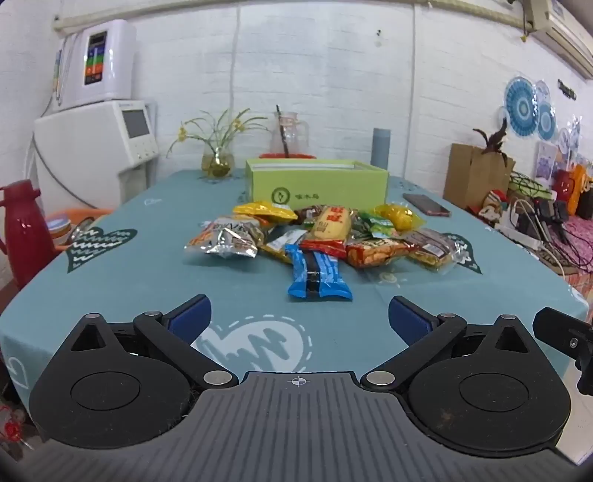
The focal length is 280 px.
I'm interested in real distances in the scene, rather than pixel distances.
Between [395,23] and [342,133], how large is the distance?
0.517m

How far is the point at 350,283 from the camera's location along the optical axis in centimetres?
32.7

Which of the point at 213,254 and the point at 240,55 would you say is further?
the point at 240,55

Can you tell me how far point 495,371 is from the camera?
0.175 feet

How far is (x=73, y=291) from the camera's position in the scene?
25.2 centimetres

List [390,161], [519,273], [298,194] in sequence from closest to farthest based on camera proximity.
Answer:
[519,273]
[298,194]
[390,161]

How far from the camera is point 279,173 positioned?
0.495 m

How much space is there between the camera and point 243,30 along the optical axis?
77.4 cm

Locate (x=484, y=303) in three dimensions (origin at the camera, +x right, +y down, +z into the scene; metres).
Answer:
(0.231, 0.090, 0.286)

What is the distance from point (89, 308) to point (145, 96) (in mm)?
900

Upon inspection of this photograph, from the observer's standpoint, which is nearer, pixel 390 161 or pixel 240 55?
pixel 240 55

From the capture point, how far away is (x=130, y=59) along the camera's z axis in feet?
2.197

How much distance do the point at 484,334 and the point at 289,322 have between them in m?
0.203

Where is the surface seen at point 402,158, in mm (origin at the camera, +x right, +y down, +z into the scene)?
(394, -290, 1015)

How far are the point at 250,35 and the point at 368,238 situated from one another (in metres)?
0.857

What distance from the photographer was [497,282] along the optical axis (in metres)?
0.332

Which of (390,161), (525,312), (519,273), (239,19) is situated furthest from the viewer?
(390,161)

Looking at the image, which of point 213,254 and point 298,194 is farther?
point 298,194

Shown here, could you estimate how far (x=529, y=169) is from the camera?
3.532ft

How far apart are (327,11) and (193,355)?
1.099 meters

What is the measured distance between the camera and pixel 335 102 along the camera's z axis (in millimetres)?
914

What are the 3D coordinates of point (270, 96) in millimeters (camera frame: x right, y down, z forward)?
(-114, -475, 884)

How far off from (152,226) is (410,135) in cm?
94.7
